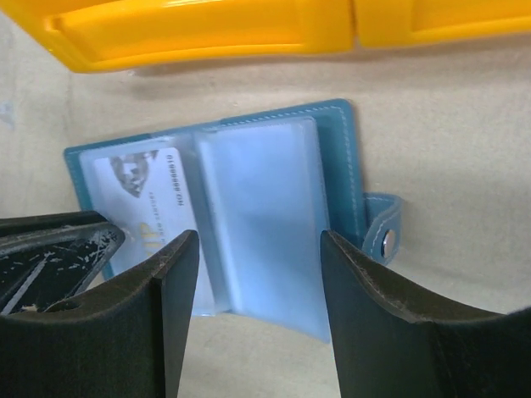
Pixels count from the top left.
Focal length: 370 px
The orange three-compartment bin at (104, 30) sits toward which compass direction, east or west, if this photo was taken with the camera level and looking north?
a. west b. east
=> a
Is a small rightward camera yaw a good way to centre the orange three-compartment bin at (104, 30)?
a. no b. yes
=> a
